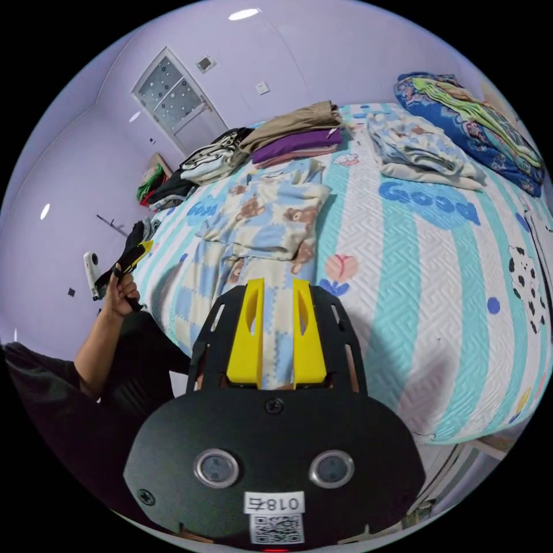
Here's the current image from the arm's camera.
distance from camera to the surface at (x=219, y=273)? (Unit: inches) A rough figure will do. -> 13
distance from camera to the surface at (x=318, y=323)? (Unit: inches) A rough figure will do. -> 3
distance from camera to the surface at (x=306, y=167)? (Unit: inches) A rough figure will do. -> 14
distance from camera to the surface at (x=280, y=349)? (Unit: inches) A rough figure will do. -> 8
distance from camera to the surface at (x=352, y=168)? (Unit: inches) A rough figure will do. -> 13
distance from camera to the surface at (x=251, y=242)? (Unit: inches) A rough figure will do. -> 12
